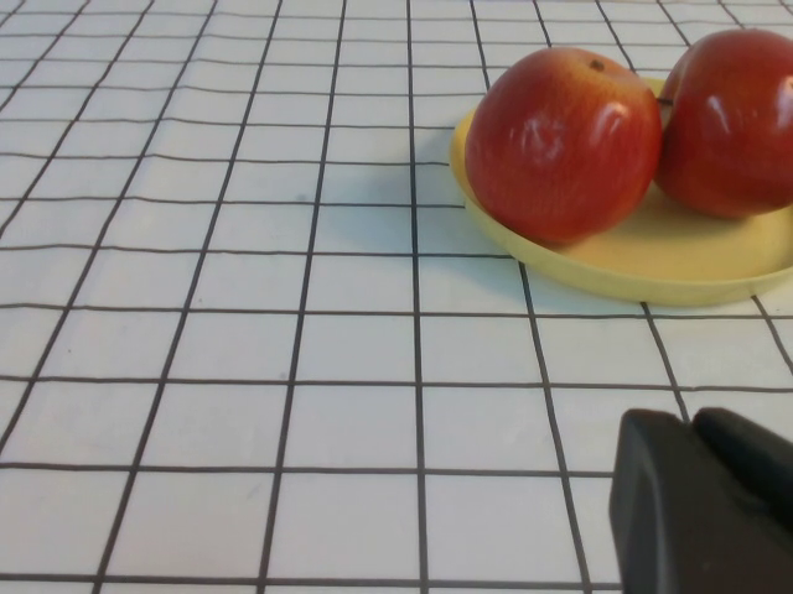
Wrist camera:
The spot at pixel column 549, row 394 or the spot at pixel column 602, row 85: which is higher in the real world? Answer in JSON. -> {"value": "spot at pixel column 602, row 85"}
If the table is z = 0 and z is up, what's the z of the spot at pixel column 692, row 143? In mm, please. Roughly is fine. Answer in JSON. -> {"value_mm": 51}
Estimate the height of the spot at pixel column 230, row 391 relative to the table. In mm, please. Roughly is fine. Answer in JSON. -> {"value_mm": 0}
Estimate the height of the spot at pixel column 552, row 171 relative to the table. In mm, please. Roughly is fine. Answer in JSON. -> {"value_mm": 52}
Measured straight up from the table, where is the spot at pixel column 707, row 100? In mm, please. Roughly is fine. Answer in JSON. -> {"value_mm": 68}
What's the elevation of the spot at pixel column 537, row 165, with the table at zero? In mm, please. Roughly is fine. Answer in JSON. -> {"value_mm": 53}
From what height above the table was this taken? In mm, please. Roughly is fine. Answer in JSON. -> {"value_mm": 213}
